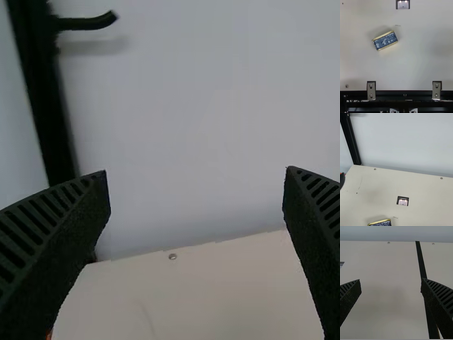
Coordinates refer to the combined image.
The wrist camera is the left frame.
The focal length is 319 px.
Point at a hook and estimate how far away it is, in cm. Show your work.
Pixel: (89, 23)
Edge pixels: (53, 24), (118, 19)
Apparent size = √((118 − 53)² + (24 − 19)²) = 65 px
Actual size ≈ 9.1 cm
Depth = focal length × actual size ÷ apparent size = 319 × 9.1 ÷ 65 = 44.7 cm
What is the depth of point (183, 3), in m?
0.50
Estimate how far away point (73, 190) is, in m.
0.11
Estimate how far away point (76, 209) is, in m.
0.11
